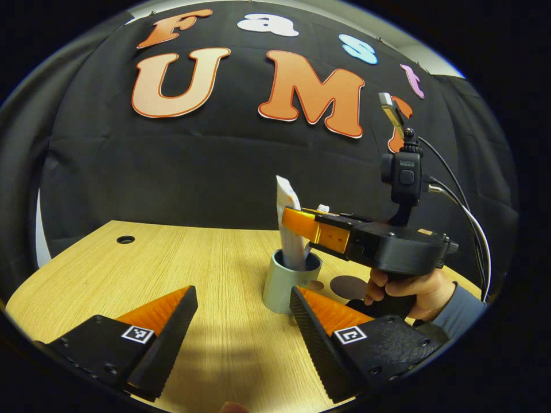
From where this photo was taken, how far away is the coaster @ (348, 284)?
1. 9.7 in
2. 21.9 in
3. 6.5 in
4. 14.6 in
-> 4
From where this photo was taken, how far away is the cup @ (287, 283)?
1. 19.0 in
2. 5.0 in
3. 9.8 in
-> 3
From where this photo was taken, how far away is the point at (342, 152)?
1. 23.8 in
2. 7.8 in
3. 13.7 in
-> 1
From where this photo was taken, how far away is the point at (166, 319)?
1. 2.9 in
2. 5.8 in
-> 1
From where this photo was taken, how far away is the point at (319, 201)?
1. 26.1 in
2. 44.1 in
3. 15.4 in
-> 1
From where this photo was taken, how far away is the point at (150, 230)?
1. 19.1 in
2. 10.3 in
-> 1
